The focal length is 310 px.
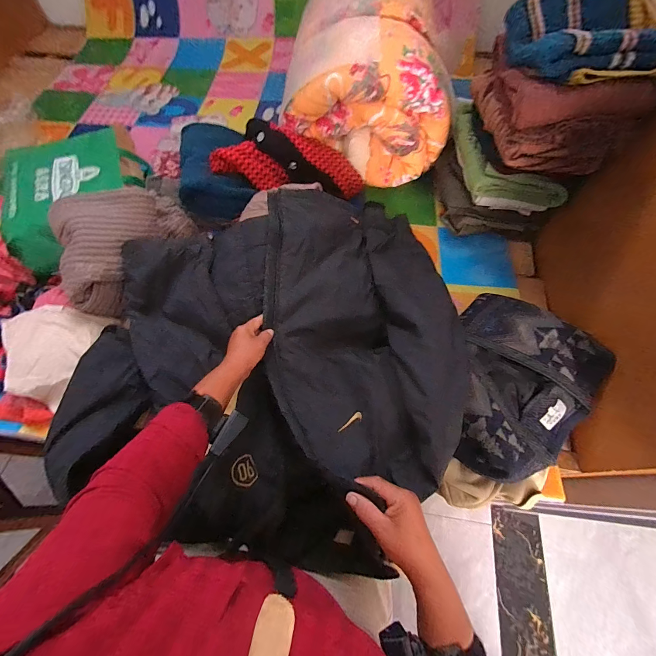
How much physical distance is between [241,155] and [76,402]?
0.648 m

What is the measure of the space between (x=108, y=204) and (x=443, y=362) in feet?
2.427

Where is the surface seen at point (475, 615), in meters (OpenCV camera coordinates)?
(0.417, 0.809, 0.874)

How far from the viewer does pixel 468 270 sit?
0.796 m

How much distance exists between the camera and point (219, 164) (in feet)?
2.563

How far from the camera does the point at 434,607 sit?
1.087 feet

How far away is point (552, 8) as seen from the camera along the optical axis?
1.904 ft

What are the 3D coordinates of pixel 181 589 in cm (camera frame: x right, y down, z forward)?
(-12.8, 22.8, 27.0)

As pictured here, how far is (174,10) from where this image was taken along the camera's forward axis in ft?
4.271

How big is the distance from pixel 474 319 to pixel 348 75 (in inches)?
24.29

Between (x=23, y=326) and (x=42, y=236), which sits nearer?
(x=23, y=326)

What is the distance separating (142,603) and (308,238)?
1.885 ft

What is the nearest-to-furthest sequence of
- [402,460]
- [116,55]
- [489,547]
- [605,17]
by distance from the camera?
[402,460] → [605,17] → [489,547] → [116,55]

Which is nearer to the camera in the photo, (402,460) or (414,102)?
(402,460)

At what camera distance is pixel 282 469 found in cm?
53.2

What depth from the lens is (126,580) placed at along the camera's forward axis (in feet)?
0.802

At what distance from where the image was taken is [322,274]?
0.634 m

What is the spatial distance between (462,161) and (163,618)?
0.976 m

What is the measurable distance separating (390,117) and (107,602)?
0.948 metres

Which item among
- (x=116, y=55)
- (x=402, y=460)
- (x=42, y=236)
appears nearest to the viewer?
(x=402, y=460)

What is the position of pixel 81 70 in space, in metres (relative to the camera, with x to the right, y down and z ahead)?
(-0.985, -1.030, 1.241)

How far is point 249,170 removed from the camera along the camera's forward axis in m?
0.789
